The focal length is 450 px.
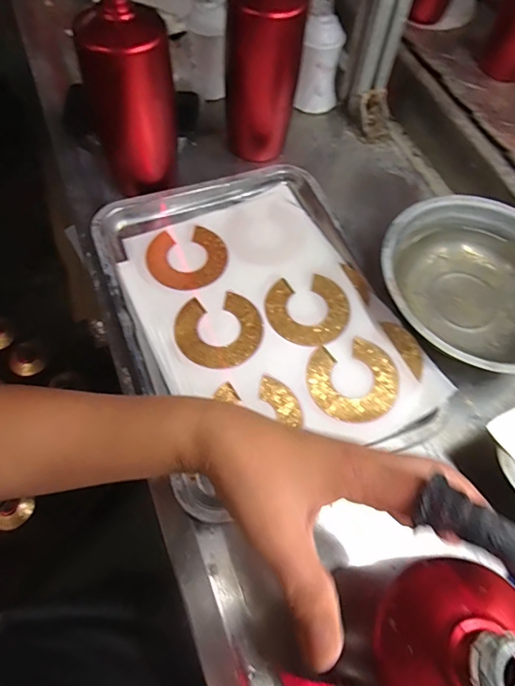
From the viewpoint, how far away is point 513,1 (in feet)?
1.914

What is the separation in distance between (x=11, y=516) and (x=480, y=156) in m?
0.864

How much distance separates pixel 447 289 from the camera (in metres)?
0.480

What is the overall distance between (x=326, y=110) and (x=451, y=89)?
0.169 meters

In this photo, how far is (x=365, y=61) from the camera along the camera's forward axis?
0.542 meters

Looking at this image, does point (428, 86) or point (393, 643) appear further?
point (428, 86)

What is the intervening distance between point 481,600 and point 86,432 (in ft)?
0.691

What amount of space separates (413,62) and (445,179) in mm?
166

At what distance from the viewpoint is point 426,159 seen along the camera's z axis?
0.635 metres

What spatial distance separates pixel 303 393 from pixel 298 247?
0.167 meters

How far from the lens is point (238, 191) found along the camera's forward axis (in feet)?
1.684

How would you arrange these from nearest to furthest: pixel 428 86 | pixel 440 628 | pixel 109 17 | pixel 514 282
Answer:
pixel 440 628 < pixel 109 17 < pixel 514 282 < pixel 428 86

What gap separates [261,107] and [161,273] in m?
0.222

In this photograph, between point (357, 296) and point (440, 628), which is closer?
point (440, 628)

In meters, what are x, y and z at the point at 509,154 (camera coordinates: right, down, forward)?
(0.311, -0.233, 0.556)

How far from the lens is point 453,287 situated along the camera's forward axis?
0.482m

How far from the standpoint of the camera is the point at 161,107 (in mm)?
439

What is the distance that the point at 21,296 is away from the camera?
3.957ft

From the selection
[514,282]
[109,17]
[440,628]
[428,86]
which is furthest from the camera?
[428,86]

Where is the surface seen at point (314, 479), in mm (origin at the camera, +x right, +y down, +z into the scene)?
(28, 66, 219)

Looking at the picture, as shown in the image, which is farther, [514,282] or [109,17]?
[514,282]

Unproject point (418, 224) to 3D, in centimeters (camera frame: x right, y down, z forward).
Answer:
(17.0, -12.5, 47.7)

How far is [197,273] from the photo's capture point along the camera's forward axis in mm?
469
